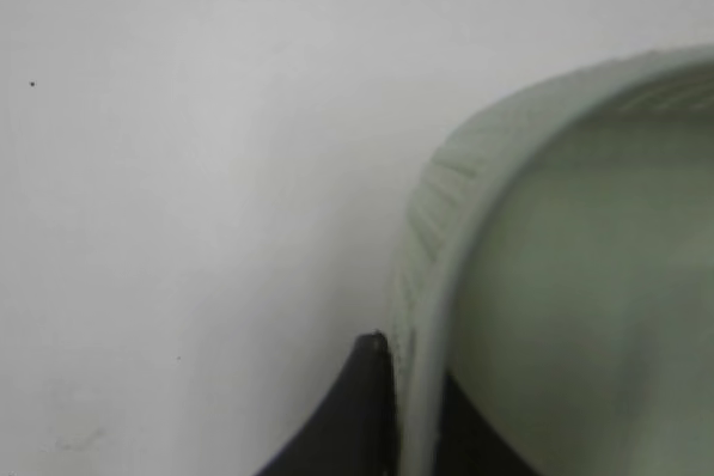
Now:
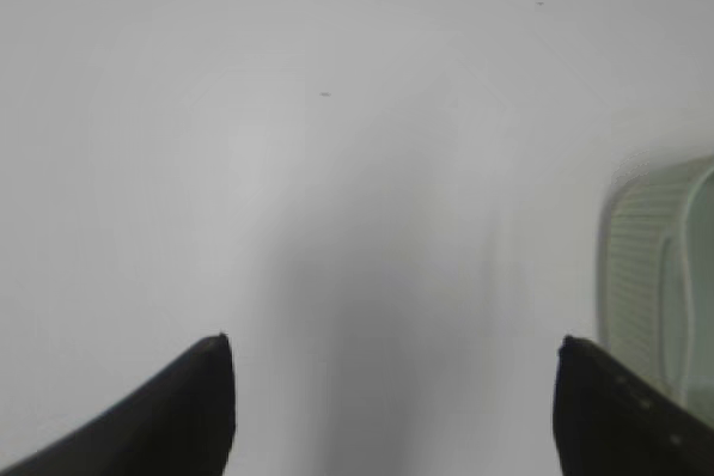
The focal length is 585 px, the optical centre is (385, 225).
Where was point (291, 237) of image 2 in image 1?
out of view
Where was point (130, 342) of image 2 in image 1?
out of view
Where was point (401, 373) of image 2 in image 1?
out of view
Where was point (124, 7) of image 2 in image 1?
out of view
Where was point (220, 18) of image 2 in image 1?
out of view
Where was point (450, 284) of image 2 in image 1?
out of view
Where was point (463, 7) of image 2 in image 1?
out of view
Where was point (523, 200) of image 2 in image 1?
out of view
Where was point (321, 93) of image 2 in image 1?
out of view
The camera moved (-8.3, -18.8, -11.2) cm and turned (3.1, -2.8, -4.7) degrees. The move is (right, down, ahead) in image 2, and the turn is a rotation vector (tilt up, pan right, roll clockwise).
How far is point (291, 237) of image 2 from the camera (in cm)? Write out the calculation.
In image 1: out of view, so can't triangulate
Depth ≈ 32.1 cm
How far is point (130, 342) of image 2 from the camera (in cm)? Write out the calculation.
In image 1: out of view, so can't triangulate
Depth ≈ 31.9 cm
